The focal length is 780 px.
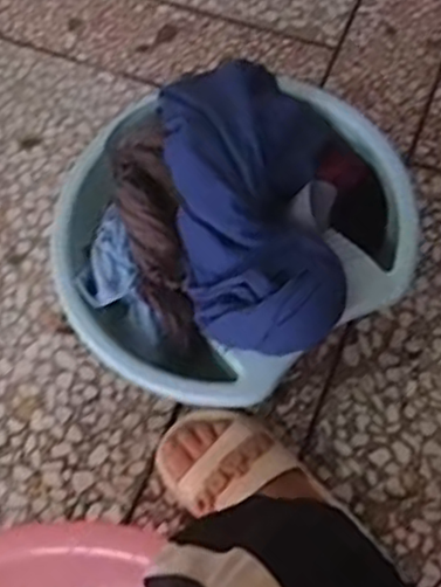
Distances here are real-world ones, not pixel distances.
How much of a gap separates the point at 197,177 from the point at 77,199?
0.501 ft

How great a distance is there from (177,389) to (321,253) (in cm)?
17.9

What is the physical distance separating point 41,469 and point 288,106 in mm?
450

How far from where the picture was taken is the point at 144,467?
2.655 feet

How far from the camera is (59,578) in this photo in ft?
2.347

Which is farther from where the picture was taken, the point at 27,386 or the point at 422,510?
the point at 27,386

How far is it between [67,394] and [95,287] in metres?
0.152

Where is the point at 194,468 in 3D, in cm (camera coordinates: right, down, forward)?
(-2.4, 16.4, 76.0)

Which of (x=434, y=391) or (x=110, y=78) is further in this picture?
(x=110, y=78)

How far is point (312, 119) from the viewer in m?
0.811

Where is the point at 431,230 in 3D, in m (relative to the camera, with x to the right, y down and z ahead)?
(0.243, -0.072, 0.882)

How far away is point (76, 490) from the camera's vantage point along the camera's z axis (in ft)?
2.654

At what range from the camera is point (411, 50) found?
968 millimetres

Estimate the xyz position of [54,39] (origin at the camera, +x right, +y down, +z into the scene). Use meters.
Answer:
(-0.231, -0.353, 1.057)

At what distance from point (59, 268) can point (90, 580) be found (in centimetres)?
28.0

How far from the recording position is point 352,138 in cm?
80.2

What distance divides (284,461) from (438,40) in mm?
573

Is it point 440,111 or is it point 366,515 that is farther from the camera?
point 440,111

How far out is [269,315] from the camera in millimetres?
665

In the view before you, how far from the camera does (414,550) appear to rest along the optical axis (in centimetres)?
75.7

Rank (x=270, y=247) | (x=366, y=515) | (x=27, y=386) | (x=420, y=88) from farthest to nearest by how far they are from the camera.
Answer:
(x=420, y=88)
(x=27, y=386)
(x=366, y=515)
(x=270, y=247)

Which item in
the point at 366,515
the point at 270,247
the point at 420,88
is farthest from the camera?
the point at 420,88

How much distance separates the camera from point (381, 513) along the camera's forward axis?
77.2 centimetres
